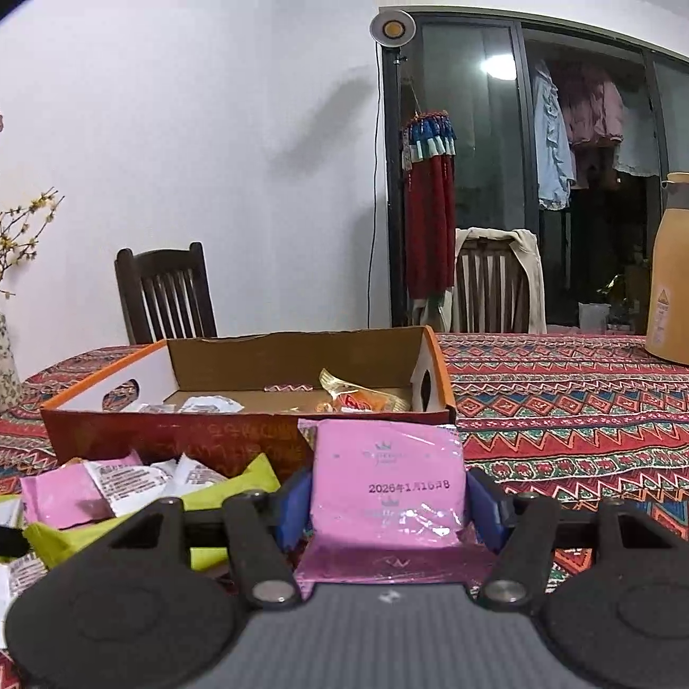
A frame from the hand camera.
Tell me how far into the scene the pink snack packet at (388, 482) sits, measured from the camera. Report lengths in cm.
About 12.6cm from the camera.
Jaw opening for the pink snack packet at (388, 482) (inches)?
Just about 2.0in.
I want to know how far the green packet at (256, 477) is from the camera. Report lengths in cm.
Around 20.0cm.
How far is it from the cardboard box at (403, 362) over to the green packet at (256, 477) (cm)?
It comes to 26.7cm.
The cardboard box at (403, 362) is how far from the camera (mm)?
The depth is 441mm.
